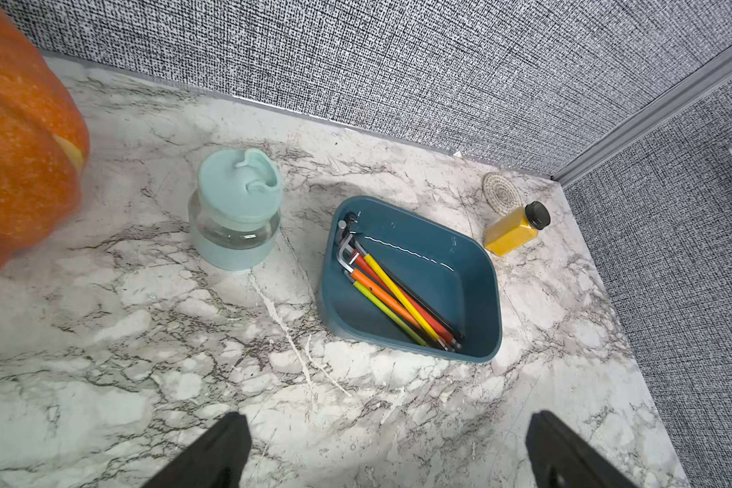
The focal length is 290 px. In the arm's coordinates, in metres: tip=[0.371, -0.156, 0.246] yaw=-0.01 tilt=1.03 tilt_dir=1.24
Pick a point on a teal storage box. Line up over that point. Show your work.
Teal storage box: at (439, 261)
Going straight down, the gripper lands at: (265, 423)
Offset right in the picture ≈ 0.217 m
Offset up in the picture ≈ 0.206 m
Picture right, in the arm's axes = (cos(yaw), sin(yaw)) = (cos(-0.01), sin(-0.01)) = (1.000, -0.010)
Picture up, in the arm's axes = (-sin(yaw), cos(yaw)) = (0.010, 1.000)
Move = offset right * picture right + offset up * picture up = 0.217 * (1.000, -0.010) + 0.206 * (0.010, 1.000) = (0.219, 0.204) m
Target = tip + move = (0.371, -0.156) + (0.219, 0.204) = (0.590, 0.048) m
Distance to move = sqrt(0.219^2 + 0.204^2) = 0.299 m
Lined up already (within 0.02 m)? 0.299 >= 0.02, so no
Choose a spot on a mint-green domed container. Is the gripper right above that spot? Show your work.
Mint-green domed container: at (238, 195)
Going straight down, the gripper lands at: (265, 423)
Offset right in the picture ≈ -0.065 m
Offset up in the picture ≈ 0.153 m
Picture right, in the arm's axes = (cos(yaw), sin(yaw)) = (cos(-0.01), sin(-0.01)) = (1.000, -0.010)
Picture up, in the arm's axes = (-sin(yaw), cos(yaw)) = (0.010, 1.000)
Move = offset right * picture right + offset up * picture up = -0.065 * (1.000, -0.010) + 0.153 * (0.010, 1.000) = (-0.063, 0.154) m
Target = tip + move = (0.371, -0.156) + (-0.063, 0.154) = (0.308, -0.002) m
Distance to move = sqrt((-0.063)^2 + 0.154^2) = 0.166 m
Lined up (within 0.02 m)? 0.166 >= 0.02, so no
